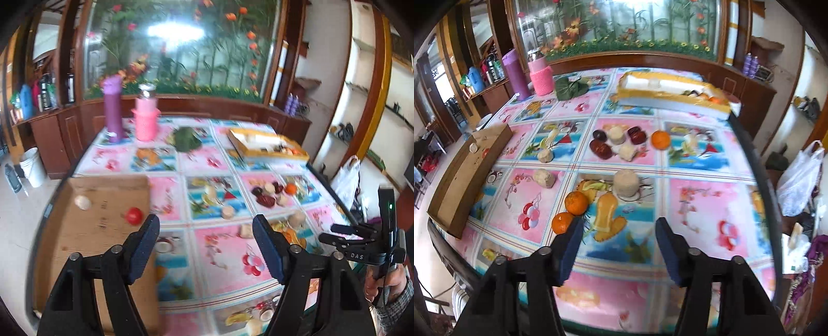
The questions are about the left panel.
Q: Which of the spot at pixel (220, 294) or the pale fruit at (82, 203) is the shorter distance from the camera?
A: Depth-wise, of the spot at pixel (220, 294) and the pale fruit at (82, 203), the nearer is the spot at pixel (220, 294).
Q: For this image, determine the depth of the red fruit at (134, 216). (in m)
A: The estimated depth of the red fruit at (134, 216) from the camera is 0.252 m.
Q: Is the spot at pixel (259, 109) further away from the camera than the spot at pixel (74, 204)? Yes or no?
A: yes
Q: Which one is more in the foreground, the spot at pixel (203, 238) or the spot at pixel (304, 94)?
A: Of the spot at pixel (203, 238) and the spot at pixel (304, 94), the one in front from the camera's view is the spot at pixel (203, 238).
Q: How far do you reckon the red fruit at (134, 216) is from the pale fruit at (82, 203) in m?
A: A straight line from the red fruit at (134, 216) to the pale fruit at (82, 203) would be 0.122 m long.
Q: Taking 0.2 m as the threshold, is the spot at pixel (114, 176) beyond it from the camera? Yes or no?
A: yes
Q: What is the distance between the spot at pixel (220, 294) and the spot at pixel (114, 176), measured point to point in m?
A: Taking depth into account, the spot at pixel (220, 294) and the spot at pixel (114, 176) are 0.306 m apart.
